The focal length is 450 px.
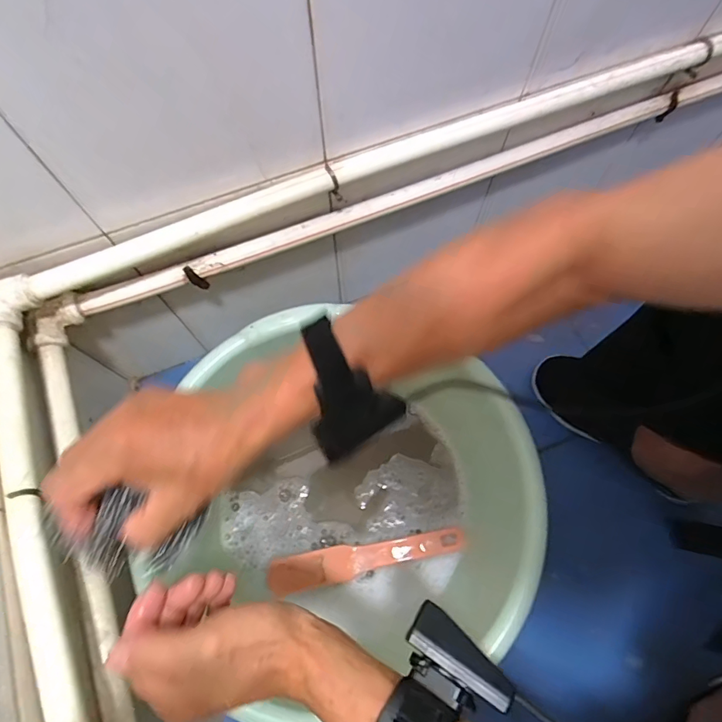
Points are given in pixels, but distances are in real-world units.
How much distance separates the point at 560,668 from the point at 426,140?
592 millimetres

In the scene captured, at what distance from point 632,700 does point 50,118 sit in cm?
75.5

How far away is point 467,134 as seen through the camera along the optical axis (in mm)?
421

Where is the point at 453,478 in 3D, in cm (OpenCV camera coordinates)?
(11.4, 14.5, 55.6)

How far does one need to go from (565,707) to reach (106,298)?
0.65 m

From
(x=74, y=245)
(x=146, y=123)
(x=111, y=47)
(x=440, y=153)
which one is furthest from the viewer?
(x=440, y=153)

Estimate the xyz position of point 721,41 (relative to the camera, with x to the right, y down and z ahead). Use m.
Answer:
(0.355, -0.314, 0.444)

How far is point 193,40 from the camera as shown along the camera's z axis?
274mm

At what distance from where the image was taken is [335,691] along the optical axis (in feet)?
0.84

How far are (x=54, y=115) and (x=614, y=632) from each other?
2.354 feet

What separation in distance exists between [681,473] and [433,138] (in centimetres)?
44.8

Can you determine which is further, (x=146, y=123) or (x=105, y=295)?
(x=105, y=295)

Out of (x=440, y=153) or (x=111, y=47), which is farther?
(x=440, y=153)

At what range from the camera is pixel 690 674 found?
494mm

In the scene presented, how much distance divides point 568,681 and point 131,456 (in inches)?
21.39

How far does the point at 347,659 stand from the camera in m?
0.27

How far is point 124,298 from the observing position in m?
0.42

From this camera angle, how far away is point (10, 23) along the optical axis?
0.24 meters

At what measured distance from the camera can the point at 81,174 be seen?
33.0 cm

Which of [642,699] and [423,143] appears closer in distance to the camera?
[423,143]

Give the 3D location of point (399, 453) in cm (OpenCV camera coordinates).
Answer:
(4.9, 11.5, 56.5)

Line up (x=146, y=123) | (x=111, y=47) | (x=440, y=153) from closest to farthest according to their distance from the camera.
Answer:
(x=111, y=47) < (x=146, y=123) < (x=440, y=153)

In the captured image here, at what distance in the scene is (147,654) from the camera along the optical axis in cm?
25.8
